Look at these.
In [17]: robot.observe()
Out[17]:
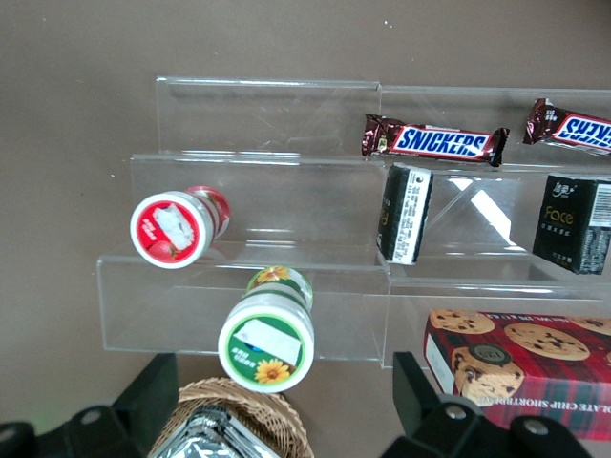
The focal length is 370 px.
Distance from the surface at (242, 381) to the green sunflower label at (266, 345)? 27 mm
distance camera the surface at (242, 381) 210 mm
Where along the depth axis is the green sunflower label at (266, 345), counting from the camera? 205 mm
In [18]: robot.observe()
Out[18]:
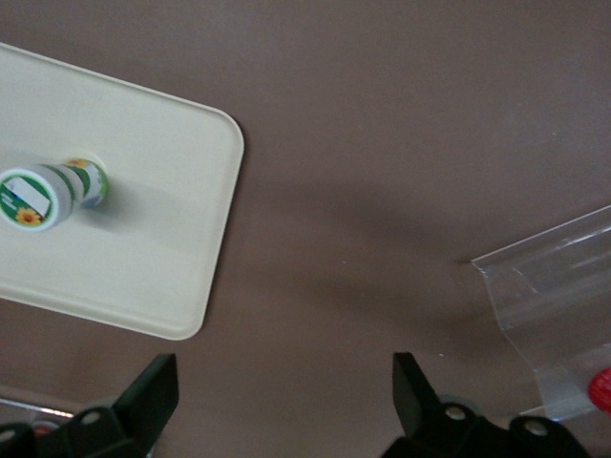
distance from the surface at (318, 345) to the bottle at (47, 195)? 319 mm
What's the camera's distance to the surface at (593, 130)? 372 mm
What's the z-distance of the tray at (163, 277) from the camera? 416 mm
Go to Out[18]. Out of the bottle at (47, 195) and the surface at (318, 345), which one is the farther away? the surface at (318, 345)
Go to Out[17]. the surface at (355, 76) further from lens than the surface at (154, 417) yes
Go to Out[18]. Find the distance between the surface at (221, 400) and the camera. 472 mm
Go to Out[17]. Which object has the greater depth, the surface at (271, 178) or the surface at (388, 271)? the surface at (271, 178)
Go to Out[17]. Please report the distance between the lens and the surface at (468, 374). 208 mm
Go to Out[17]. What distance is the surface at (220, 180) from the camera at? 396 mm
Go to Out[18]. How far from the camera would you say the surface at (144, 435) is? 110 mm
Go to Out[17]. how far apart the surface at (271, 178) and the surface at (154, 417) 323 mm
